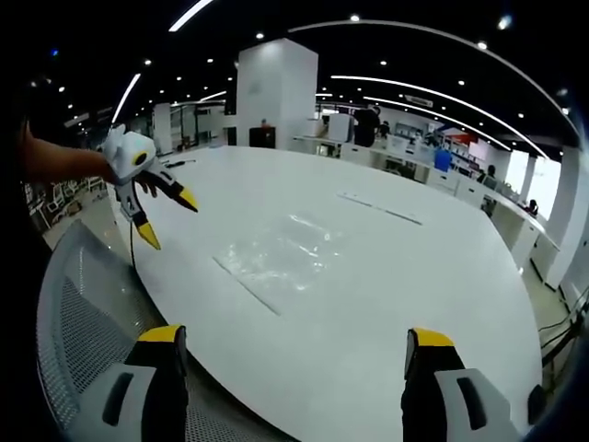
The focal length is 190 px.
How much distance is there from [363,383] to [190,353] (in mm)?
209

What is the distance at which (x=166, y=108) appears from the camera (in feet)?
13.865

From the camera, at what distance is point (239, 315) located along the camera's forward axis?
241 millimetres

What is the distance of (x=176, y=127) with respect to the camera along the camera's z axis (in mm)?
4656

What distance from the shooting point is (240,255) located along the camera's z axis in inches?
13.68

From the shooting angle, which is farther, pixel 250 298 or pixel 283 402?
pixel 250 298

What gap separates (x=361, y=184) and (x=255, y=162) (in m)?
0.583

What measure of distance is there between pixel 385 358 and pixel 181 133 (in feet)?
22.783

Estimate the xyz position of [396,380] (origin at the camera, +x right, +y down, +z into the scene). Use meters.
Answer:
(0.121, 0.173, 0.160)

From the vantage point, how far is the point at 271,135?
257.8 cm

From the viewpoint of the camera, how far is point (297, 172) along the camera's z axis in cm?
84.6

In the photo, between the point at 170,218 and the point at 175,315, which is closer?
the point at 175,315

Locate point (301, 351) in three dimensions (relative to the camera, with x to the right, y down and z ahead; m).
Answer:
(0.008, 0.138, 0.203)

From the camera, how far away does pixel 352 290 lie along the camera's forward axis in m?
0.289

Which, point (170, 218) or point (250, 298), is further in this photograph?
point (170, 218)

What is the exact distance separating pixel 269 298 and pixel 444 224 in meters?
0.614

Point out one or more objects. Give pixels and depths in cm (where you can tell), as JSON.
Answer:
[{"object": "bag", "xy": [276, 258], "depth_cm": 34.7}, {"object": "white column", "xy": [274, 92], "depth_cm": 228.3}, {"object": "thin clear strip", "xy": [377, 210]}]

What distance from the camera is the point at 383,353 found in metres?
0.196
